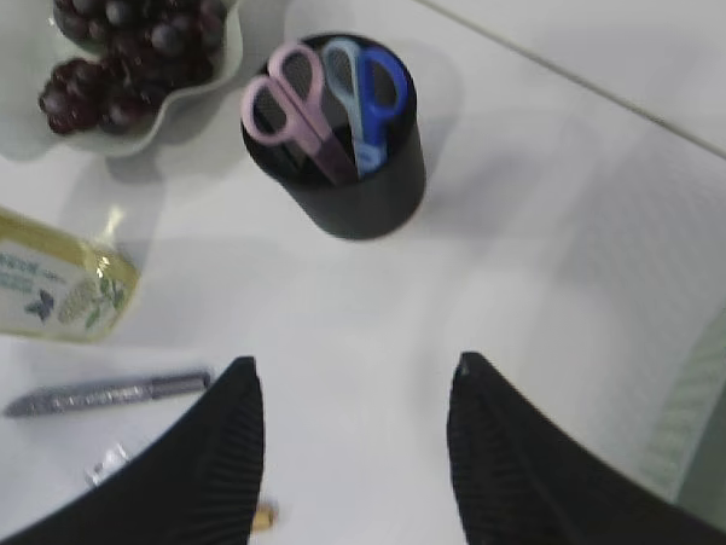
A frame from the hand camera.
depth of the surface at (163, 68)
35 centimeters
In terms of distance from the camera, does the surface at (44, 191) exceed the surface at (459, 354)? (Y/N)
Y
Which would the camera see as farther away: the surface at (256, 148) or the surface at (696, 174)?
the surface at (696, 174)
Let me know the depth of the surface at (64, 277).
31 centimeters
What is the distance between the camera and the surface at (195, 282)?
37 centimeters
